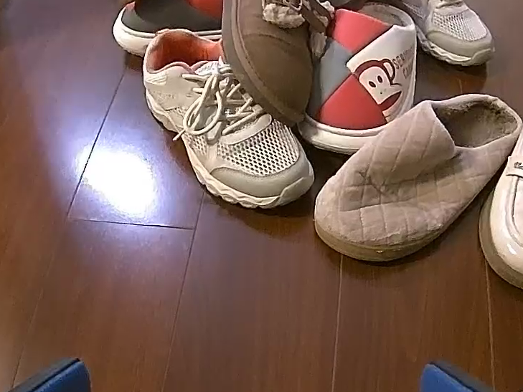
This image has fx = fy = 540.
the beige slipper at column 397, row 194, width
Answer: roughly 11.0 cm
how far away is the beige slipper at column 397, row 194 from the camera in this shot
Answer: roughly 49.9 cm
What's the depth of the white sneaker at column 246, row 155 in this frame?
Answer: roughly 50.8 cm
